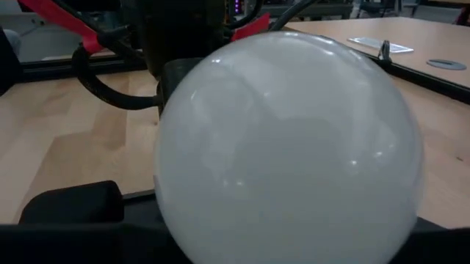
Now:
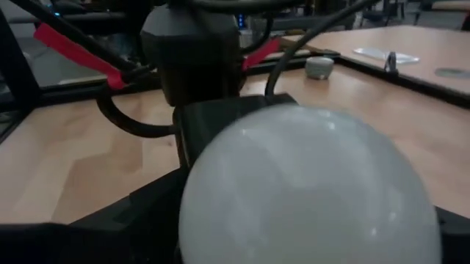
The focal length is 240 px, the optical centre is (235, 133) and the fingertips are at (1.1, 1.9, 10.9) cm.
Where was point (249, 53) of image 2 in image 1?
[238, 27]
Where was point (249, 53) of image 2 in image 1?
[238, 28]
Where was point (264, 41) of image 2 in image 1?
[255, 16]
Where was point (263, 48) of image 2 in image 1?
[253, 23]
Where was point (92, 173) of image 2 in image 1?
[72, 150]
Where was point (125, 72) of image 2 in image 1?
[102, 34]
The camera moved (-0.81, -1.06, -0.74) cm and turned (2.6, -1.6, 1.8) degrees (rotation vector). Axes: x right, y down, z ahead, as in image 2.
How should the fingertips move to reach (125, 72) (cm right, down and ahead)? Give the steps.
In image 1: (102, 34)
Lens distortion: small
With the camera's turn undone = (102, 34) rotated by (-2.6, 1.6, -1.8) degrees = (110, 52)
Parallax in y = 52 - 72 = -20 px
Pixels from centre = 52 - 133 = -81 px
Depth = (focal length * move down - pixels from centre * move ahead) / parallax = (240 * (-1.06) - (-81) * (-0.74)) / (-20) = (-254.4 - 59.94) / (-20) = -314.34 / (-20) = 15.7 cm
Right of the camera = (x - centre x) * depth / focal length = (125 - 235) * 15.7 / 240 = -7.2 cm
Down from the camera = (y - centre y) * depth / focal length = (72 - 133) * 15.7 / 240 = -4.0 cm
From the fingertips = (right, down, depth) - fingertips = (-7.2, -4.0, 15.7) - (1.1, 1.9, 10.9) = (-8.3, -5.9, 4.8) cm
Between the fingers? no
